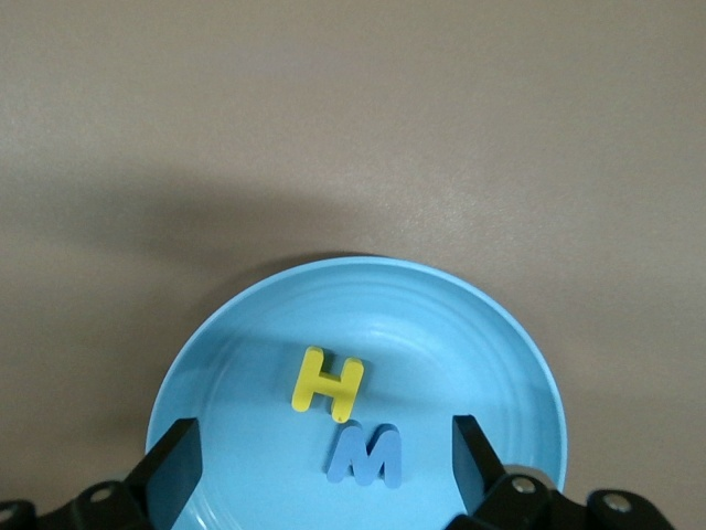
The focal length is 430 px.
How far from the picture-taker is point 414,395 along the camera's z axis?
0.217 m

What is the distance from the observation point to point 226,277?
209mm

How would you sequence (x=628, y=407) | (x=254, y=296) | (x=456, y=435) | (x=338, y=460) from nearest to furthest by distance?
1. (x=456, y=435)
2. (x=254, y=296)
3. (x=338, y=460)
4. (x=628, y=407)

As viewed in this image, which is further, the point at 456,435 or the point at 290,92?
the point at 290,92

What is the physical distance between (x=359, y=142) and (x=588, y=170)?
0.386 feet

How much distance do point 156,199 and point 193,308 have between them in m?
0.056

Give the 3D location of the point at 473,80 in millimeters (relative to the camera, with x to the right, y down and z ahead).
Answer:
(58, -91, 207)

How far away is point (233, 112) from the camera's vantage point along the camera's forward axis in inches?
7.95

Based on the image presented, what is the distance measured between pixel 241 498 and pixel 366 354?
0.097m

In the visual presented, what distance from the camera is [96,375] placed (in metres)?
0.210

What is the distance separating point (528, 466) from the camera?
0.214m

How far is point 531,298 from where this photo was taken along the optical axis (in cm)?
22.0

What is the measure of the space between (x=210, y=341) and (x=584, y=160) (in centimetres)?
20.3

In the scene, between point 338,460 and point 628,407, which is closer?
point 338,460

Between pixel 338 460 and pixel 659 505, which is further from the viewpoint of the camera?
pixel 659 505

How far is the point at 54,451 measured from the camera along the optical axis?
0.212m

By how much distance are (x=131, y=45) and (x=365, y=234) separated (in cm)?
14.0

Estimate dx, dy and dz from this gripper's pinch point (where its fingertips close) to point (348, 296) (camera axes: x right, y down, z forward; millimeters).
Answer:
(7, -46, 41)

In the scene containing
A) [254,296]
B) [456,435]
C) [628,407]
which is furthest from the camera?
[628,407]

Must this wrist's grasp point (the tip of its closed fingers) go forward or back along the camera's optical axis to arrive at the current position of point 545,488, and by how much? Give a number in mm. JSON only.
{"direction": "back", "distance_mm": 61}

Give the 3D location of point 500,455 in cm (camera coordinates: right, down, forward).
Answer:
(7.5, 9.8, 22.1)

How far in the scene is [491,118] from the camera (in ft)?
0.688

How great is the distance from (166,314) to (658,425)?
26.8 cm

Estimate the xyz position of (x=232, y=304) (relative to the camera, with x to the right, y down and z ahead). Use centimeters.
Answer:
(-5.3, 1.6, 18.3)

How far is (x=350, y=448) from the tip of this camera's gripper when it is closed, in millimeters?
55

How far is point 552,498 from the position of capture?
10.0cm

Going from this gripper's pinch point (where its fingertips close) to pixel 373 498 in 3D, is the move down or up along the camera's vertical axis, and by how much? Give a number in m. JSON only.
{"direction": "down", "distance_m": 0.061}
